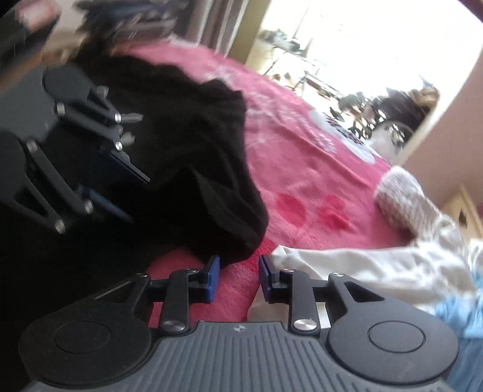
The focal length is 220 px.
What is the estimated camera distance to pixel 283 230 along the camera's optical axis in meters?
0.248

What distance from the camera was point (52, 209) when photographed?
98 millimetres

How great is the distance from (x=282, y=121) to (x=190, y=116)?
0.599 ft

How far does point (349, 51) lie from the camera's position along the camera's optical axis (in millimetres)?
1763

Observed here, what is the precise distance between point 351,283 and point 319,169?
0.304 metres

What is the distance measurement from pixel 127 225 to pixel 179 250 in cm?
4.9

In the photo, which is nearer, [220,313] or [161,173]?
[220,313]

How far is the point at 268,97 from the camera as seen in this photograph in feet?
1.539

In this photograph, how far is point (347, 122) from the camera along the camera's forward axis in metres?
1.840

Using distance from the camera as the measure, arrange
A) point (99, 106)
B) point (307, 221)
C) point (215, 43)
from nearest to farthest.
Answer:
point (99, 106), point (307, 221), point (215, 43)

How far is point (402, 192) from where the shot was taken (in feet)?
1.107

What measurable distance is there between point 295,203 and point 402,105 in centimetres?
175.4

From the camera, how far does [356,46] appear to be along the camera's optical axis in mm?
1682

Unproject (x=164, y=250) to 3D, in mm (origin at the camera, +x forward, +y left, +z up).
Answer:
(175, 61, -35)

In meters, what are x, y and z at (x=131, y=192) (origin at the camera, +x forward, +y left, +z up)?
(0.183, 0.095, 0.012)

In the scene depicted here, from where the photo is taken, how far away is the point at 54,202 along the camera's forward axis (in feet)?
0.338

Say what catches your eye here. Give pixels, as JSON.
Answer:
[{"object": "blue garment", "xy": [462, 313]}]

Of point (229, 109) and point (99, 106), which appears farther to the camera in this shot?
point (229, 109)
